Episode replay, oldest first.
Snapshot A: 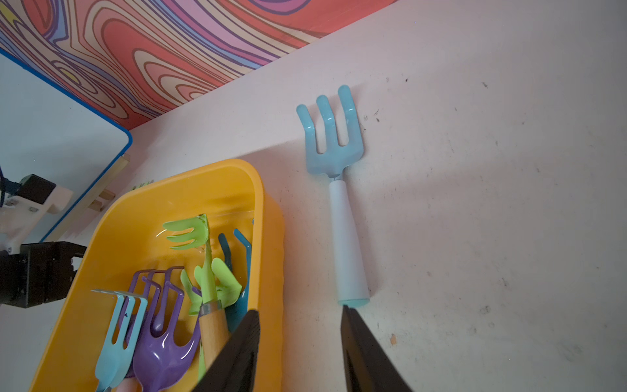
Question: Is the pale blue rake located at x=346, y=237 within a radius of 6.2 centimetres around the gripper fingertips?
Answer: no

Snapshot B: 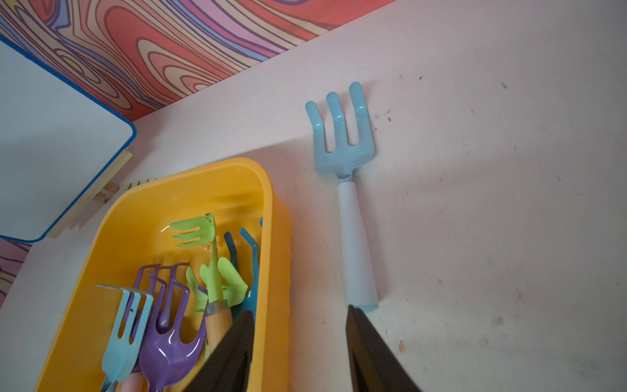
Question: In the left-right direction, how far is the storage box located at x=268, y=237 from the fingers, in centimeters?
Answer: left 2.9 centimetres

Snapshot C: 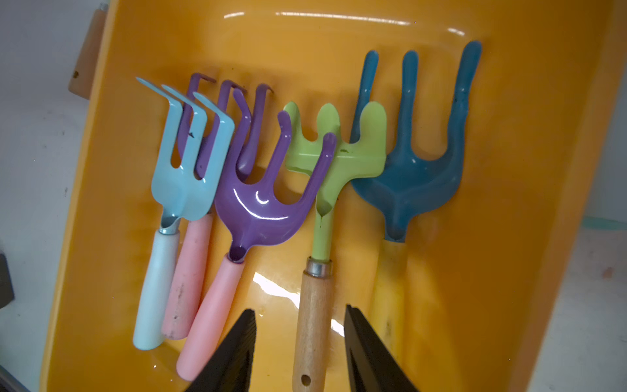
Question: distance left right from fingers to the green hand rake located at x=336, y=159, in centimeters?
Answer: right 2.0 centimetres

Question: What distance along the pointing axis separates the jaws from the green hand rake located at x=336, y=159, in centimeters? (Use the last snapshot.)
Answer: 8.3 centimetres

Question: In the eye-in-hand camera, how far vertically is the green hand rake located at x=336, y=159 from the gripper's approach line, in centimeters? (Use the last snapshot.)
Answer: up 4.1 centimetres

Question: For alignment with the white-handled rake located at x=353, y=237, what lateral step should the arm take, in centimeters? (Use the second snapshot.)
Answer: right 4.0 centimetres

